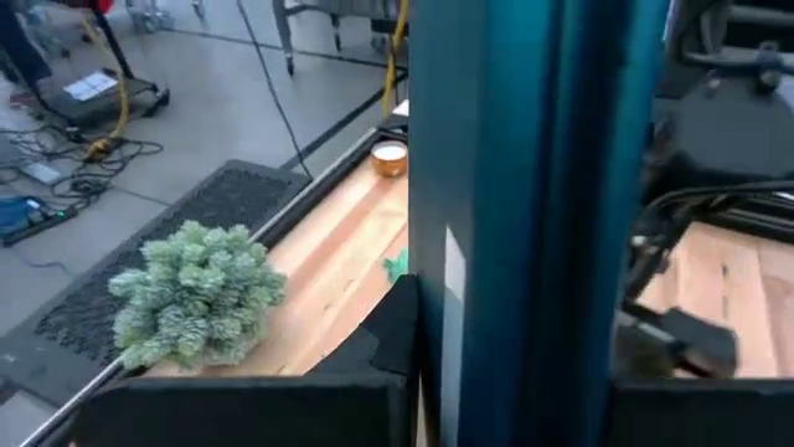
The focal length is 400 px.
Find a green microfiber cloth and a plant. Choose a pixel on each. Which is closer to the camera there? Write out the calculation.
Green microfiber cloth: at (395, 265), depth ≈ 53.0 cm
Plant: at (202, 293), depth ≈ 35.2 cm
Comparison: 35.2 < 53.0
Answer: plant
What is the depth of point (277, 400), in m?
0.034
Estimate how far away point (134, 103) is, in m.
2.788
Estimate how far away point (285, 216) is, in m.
0.598
